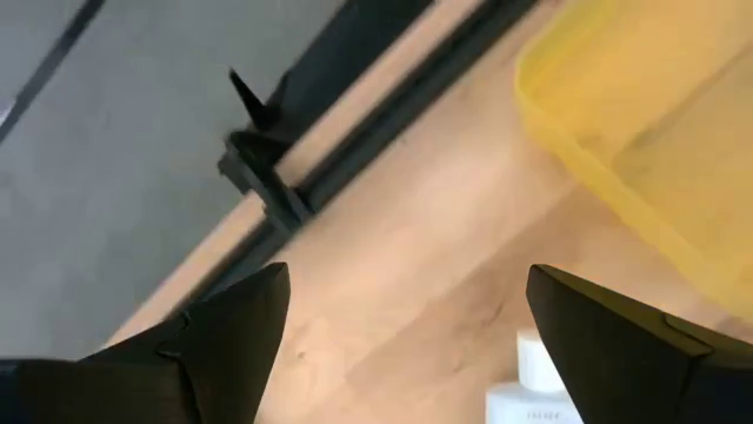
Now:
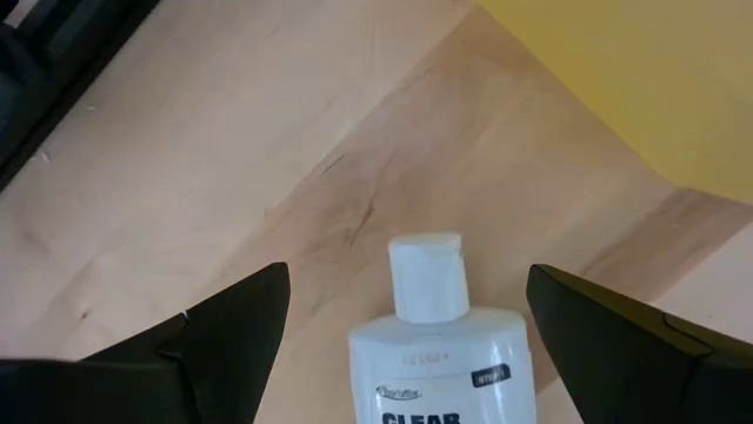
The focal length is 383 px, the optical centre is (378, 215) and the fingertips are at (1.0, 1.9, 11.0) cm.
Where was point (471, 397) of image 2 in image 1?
out of view
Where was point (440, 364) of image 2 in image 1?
[553, 420]
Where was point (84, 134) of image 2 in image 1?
[314, 244]
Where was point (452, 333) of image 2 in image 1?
[561, 401]
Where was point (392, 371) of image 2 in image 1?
[518, 421]
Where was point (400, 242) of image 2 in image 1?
[525, 337]
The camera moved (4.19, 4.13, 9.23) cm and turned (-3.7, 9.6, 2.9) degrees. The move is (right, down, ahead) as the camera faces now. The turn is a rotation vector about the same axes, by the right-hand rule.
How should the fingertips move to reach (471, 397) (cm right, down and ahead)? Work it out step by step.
Match in image 1: out of view, so can't triangulate
Estimated depth ≈ 13.4 cm
Right of the camera = (x - centre x) × depth / focal length = (471 - 378) × 13.4 / 383 = 3.3 cm
Down from the camera = (y - centre y) × depth / focal length = (397 - 215) × 13.4 / 383 = 6.4 cm
From the fingertips = (right, down, depth) - fingertips = (3.3, 6.4, 13.4) - (1.0, 1.9, 11.0) = (2.3, 4.5, 2.4) cm
If I closed now, would that point be between the fingertips? no
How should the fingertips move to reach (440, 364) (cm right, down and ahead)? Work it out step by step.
Match in image 1: (553, 420)
Lens distortion: small
Without the rotation = (553, 420) rotated by (3.7, -9.6, -2.9) degrees = (485, 372)
Disparity in x = 485 - 440 = 45 px
Pixels from centre = 485 - 378 = 107 px
Depth = (focal length × move right - pixels from centre × move ahead) / disparity = (383 × 4.19 - 107 × 9.23) / 45 = (1604.77 - 987.61) / 45 = 617.16 / 45 = 13.7 cm
Right of the camera = (x - centre x) × depth / focal length = (440 - 378) × 13.7 / 383 = 2.2 cm
Down from the camera = (y - centre y) × depth / focal length = (364 - 215) × 13.7 / 383 = 5.3 cm
From the fingertips = (right, down, depth) - fingertips = (2.2, 5.3, 13.7) - (1.0, 1.9, 11.0) = (1.2, 3.4, 2.7) cm
If I closed now, would that point be between the fingertips? no
